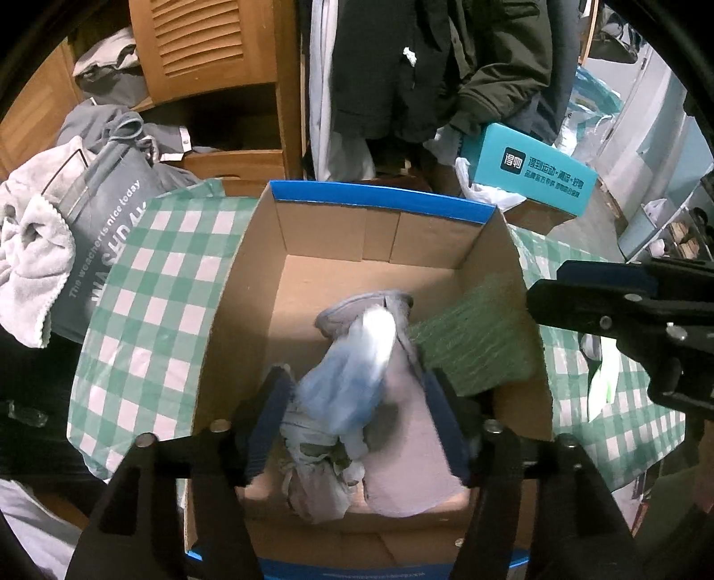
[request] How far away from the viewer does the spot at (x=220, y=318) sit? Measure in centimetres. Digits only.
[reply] 17.1
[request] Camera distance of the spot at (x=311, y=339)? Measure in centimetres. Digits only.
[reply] 27.9
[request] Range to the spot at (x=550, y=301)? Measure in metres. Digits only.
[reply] 0.088
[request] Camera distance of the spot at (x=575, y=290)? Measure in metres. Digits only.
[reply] 0.077
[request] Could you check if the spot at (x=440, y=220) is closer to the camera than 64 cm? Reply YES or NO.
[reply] YES
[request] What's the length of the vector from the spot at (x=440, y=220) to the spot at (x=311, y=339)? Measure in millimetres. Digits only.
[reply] 179
